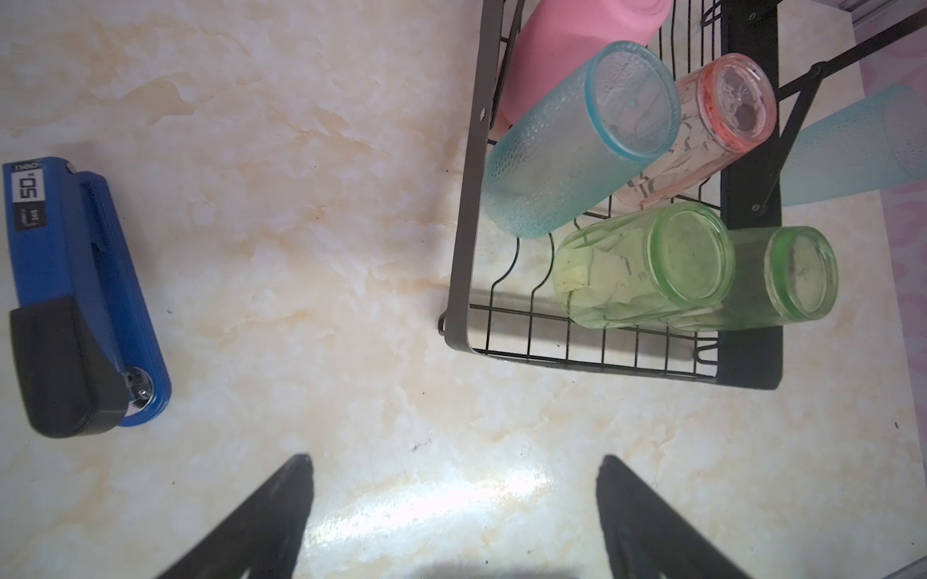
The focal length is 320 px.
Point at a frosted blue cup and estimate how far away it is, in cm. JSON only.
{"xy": [603, 123], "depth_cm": 15.4}
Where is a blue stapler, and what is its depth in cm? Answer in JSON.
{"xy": [91, 372], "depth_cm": 16.1}
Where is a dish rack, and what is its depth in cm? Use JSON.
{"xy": [503, 318], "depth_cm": 28.0}
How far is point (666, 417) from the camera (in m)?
0.319
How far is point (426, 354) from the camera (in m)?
0.261
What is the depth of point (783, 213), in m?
0.397
